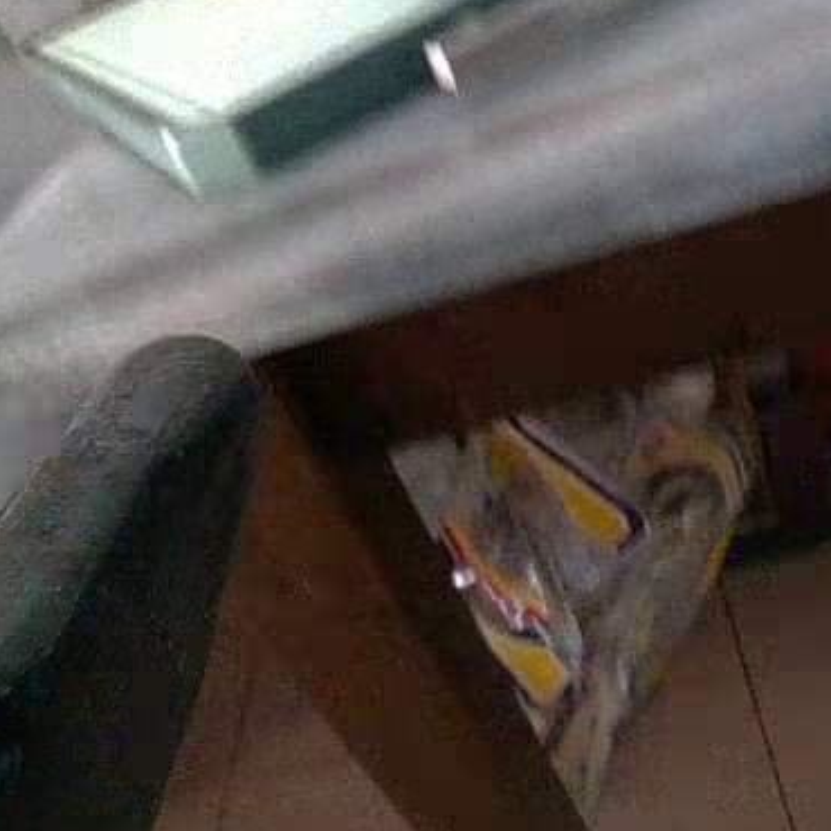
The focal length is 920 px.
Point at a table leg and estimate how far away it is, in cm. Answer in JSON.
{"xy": [353, 605], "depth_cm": 36.6}
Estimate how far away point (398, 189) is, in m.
0.24
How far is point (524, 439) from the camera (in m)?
0.82
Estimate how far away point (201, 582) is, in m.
0.08
